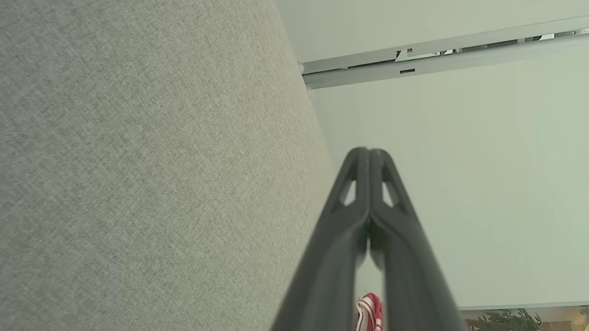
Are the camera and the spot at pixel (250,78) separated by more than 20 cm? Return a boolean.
true
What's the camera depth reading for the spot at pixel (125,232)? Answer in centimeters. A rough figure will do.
20 cm
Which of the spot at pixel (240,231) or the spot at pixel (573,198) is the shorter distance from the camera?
the spot at pixel (240,231)
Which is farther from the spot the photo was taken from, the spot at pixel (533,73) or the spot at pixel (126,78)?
the spot at pixel (533,73)
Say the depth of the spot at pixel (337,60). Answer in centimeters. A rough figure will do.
84 cm
